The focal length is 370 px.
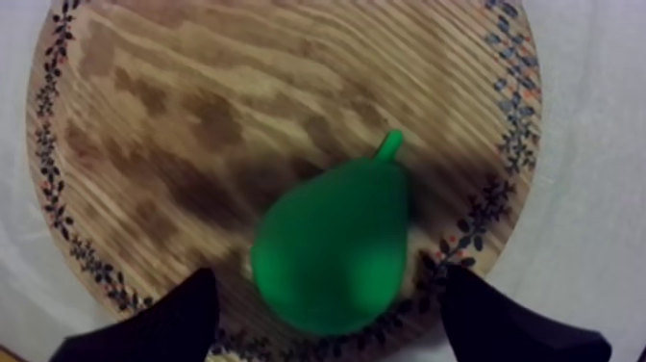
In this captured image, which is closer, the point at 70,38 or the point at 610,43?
the point at 610,43

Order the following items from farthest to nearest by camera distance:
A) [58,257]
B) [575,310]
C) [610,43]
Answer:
[58,257], [575,310], [610,43]

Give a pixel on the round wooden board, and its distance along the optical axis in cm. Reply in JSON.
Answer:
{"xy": [240, 96], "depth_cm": 19.6}

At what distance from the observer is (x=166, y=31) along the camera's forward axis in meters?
0.194

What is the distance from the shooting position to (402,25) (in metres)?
0.178

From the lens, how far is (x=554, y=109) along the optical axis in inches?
6.94

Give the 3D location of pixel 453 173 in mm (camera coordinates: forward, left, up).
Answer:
(184, -67, 5)

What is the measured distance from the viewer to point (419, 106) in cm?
18.3

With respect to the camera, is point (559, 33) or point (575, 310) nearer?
point (559, 33)

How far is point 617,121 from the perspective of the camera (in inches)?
6.74

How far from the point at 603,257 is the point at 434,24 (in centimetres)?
17.7

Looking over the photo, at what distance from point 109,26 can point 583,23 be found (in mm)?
295

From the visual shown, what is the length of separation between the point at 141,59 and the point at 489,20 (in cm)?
20.1

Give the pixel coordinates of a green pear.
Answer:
(331, 245)

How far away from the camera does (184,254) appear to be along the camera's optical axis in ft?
0.694

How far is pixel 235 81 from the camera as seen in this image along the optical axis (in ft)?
0.638

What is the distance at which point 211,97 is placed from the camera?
0.197 meters

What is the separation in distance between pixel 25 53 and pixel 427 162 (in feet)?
1.013

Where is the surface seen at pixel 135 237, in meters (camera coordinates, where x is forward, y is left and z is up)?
(0.213, 0.119, -0.033)
